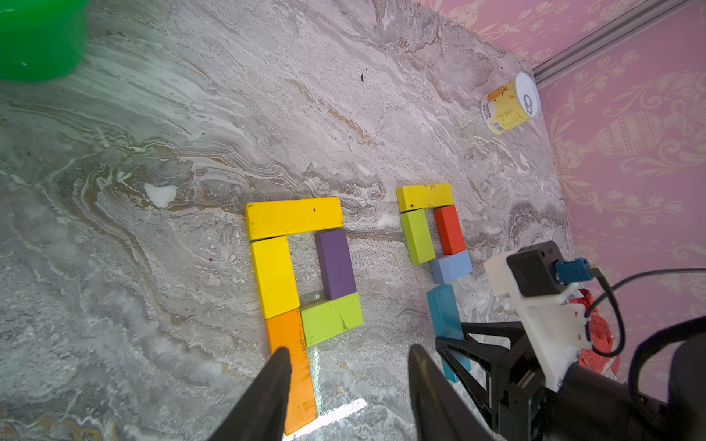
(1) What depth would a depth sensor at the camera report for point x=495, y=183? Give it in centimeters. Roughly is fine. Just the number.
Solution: 43
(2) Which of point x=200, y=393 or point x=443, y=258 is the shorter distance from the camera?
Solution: point x=200, y=393
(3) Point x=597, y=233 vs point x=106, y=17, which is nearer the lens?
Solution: point x=106, y=17
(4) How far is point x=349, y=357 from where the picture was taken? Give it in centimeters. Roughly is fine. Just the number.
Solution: 25
